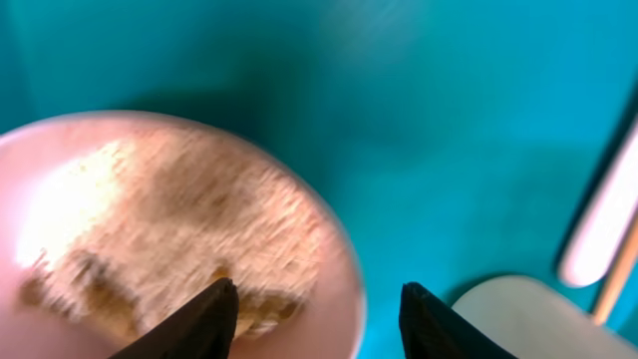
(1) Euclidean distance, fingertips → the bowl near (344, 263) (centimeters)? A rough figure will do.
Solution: 3 centimeters
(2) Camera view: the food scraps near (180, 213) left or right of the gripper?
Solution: left
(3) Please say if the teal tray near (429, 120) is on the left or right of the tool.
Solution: right
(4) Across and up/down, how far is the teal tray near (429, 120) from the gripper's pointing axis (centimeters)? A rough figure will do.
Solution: right by 4 centimeters; up by 4 centimeters
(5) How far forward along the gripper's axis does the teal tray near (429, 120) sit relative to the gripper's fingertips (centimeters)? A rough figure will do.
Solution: 5 centimeters
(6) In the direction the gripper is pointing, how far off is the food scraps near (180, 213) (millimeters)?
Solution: 24 millimeters
